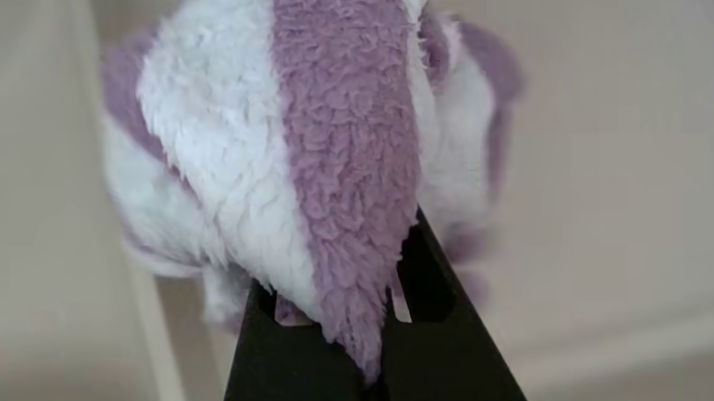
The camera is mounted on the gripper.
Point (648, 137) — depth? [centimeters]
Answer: Around 36.1 centimeters
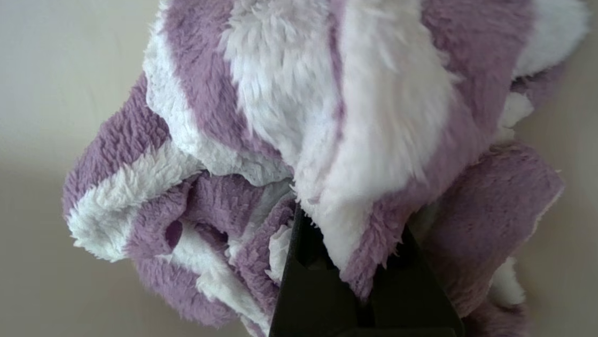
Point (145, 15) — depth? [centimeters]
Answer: Around 14.6 centimeters
